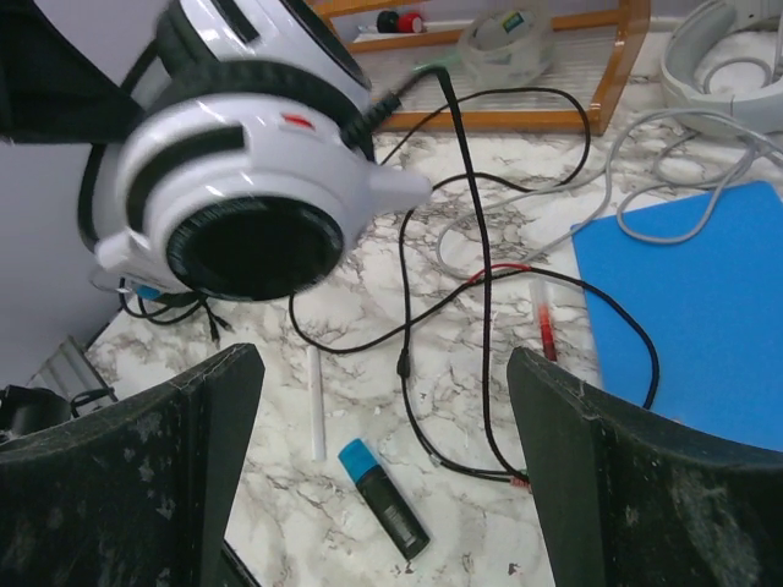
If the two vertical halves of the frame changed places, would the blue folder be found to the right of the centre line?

no

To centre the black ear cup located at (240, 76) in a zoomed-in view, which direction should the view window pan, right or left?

left

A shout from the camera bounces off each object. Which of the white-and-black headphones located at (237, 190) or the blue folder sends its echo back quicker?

the white-and-black headphones

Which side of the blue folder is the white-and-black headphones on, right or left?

left

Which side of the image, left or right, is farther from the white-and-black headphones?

right

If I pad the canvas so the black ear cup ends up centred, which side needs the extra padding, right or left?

left

